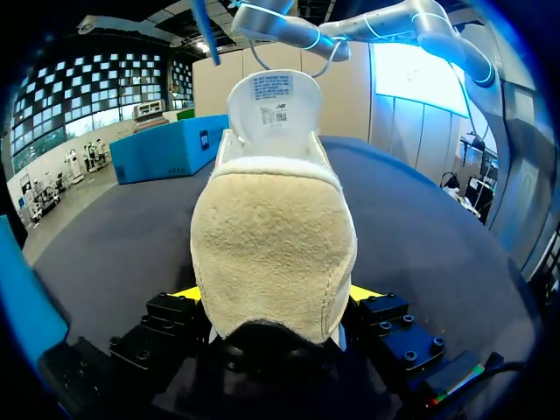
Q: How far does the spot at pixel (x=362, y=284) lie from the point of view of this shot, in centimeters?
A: 14.6 cm.
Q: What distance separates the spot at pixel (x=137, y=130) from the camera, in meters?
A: 2.479 m.
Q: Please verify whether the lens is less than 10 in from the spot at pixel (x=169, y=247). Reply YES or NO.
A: YES.
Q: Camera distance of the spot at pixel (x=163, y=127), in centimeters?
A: 34.0 cm.
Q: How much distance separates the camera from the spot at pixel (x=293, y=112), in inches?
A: 5.0 in.
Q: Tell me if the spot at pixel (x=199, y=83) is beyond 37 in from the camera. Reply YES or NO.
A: YES.
